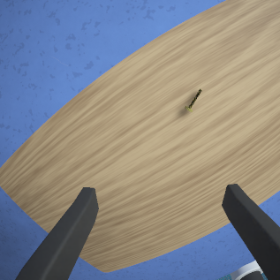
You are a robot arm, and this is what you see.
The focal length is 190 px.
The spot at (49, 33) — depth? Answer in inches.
7.0
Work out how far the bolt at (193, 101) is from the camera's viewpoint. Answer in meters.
0.199
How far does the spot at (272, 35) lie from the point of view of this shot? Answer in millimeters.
171
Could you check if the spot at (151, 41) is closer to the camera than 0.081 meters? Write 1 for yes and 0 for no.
0
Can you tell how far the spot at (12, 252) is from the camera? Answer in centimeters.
33.7
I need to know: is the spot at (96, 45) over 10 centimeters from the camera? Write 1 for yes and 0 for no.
1
